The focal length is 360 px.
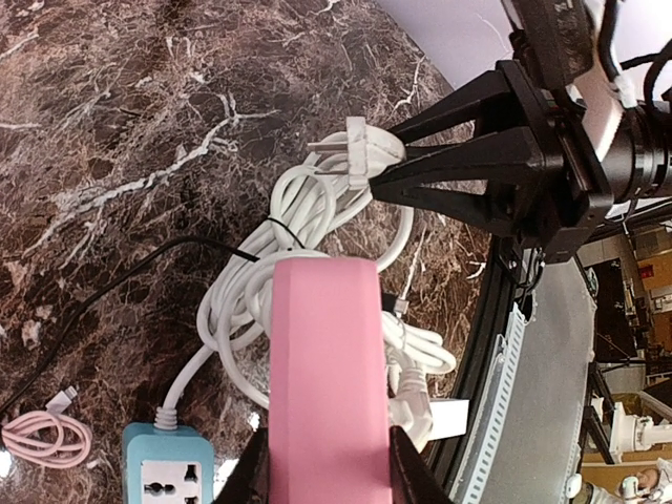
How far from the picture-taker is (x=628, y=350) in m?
2.442

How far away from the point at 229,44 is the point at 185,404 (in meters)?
0.297

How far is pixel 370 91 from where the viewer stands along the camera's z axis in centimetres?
38.8

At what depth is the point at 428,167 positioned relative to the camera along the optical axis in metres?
0.150

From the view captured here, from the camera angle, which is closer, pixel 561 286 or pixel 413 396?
pixel 413 396

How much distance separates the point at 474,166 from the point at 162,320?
0.625 feet

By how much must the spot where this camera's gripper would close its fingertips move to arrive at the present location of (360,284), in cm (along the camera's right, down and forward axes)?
(0.7, -4.6, 0.6)

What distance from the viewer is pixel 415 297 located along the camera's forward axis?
341 mm

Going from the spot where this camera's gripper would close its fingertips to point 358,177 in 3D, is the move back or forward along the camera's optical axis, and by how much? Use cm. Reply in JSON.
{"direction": "forward", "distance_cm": 6.6}

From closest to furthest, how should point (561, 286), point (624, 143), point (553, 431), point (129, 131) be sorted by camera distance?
1. point (624, 143)
2. point (129, 131)
3. point (553, 431)
4. point (561, 286)

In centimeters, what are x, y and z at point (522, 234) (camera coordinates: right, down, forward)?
(9.9, -1.0, 16.4)

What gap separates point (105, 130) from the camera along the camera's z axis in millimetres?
204

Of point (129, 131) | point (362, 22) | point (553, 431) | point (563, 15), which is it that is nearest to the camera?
point (563, 15)

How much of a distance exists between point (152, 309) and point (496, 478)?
434mm

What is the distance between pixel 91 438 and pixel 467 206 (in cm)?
24.3

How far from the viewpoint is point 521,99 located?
136 millimetres

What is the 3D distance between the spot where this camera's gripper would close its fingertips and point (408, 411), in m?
0.052

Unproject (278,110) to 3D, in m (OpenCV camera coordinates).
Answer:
(-0.042, -0.125, 0.298)

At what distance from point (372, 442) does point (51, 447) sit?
0.541 ft

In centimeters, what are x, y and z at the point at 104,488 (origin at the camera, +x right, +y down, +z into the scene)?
(-13.0, 13.7, 15.1)

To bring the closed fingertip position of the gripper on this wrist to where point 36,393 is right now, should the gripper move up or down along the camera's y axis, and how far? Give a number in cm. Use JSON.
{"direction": "down", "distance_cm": 2.4}

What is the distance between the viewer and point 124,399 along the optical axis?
176 mm

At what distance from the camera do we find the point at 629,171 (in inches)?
5.04

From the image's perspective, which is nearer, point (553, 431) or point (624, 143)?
point (624, 143)

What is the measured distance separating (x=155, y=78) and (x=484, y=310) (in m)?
0.427

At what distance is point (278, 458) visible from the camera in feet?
0.249

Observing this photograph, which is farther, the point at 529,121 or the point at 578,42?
the point at 529,121
